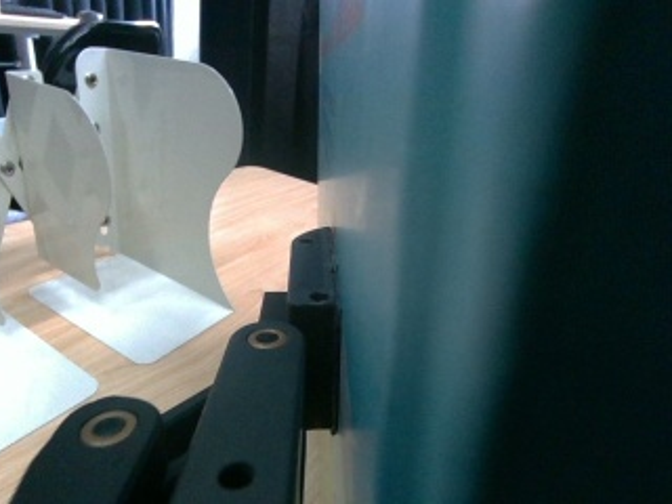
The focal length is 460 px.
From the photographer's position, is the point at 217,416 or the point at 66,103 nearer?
the point at 217,416

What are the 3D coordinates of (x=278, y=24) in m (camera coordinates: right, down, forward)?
(-0.183, -0.719, 1.427)

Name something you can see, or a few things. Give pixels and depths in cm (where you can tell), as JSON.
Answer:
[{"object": "dividers", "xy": [150, 179], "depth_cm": 34.4}, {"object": "teal cover", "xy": [410, 261]}]

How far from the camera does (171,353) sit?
0.292m

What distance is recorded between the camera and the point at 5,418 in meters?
0.228

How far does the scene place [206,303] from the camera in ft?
1.140

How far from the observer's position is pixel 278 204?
1.829ft

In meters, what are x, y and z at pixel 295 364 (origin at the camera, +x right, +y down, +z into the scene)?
(-0.007, 0.018, 0.074)

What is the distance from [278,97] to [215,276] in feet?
4.207

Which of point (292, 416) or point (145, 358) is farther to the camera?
point (145, 358)

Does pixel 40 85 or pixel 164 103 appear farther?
pixel 164 103

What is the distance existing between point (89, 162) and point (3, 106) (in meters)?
1.808

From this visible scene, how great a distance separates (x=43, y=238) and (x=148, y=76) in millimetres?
140

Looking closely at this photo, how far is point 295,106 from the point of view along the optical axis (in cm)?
152.4

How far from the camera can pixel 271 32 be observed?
56.41 inches

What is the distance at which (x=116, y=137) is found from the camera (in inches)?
13.73

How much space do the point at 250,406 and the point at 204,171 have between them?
0.273m

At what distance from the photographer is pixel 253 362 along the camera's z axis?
7.3cm
